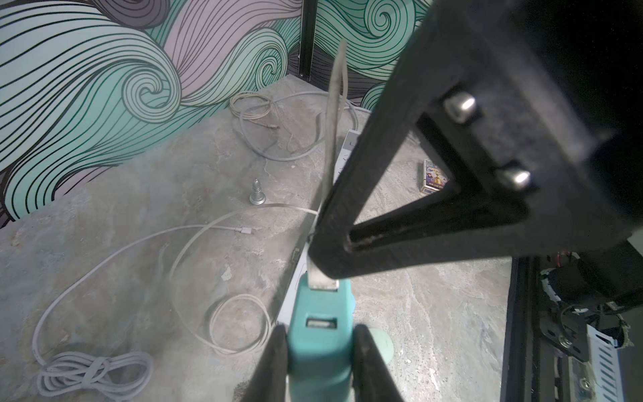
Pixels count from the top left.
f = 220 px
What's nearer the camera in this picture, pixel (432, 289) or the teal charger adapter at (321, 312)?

The teal charger adapter at (321, 312).

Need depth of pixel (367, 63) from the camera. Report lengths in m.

About 0.656 m.

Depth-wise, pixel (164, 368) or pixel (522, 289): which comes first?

Pixel (164, 368).

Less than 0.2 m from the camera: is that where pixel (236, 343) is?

No.

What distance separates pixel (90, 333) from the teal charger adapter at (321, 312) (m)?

About 0.360 m.

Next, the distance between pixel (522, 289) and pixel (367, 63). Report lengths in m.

About 0.624 m.

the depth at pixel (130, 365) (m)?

About 0.268 m.

